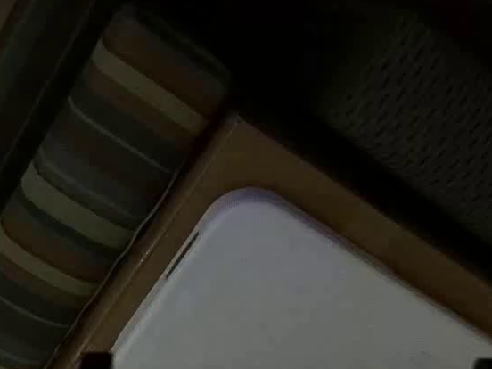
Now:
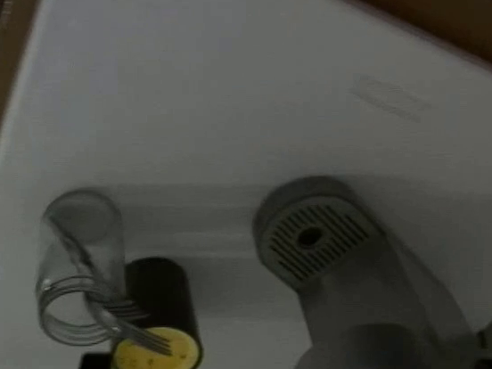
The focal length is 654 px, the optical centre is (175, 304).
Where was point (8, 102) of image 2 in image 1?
[132, 326]
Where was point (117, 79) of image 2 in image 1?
[227, 323]
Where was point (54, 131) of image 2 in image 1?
[164, 354]
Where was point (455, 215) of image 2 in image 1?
out of view
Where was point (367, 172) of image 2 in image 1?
out of view
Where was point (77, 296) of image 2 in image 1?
out of view
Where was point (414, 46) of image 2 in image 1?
[464, 335]
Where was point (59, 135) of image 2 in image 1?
[167, 359]
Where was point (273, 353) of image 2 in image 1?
out of view
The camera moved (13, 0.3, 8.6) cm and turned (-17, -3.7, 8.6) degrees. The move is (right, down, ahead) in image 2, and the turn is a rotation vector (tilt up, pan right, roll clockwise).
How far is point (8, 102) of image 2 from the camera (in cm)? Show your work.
In image 1: (132, 326)
Lens distortion: small
With the camera's turn undone = (132, 326) rotated by (17, 3.7, -8.6) degrees = (163, 132)
Parallax in x = 163 − 8 = 155 px
Pixels from centre = 163 − 175 = -12 px
Depth = (focal length × move right − pixels from centre × move ahead) / parallax = (654 × 13 − (-12) × 8.6) / 155 = (8502 − (-103.2)) / 155 = 8605.2 / 155 = 55.5 cm
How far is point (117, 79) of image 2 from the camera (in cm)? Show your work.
In image 1: (227, 323)
Lens distortion: small
With the camera's turn undone = (227, 323) rotated by (17, 3.7, -8.6) degrees = (260, 113)
Parallax in x = 260 − 117 = 143 px
Pixels from centre = 260 − 175 = 85 px
Depth = (focal length × move right − pixels from centre × move ahead) / parallax = (654 × 13 − 85 × 8.6) / 143 = (8502 − 731) / 143 = 7771 / 143 = 54.3 cm
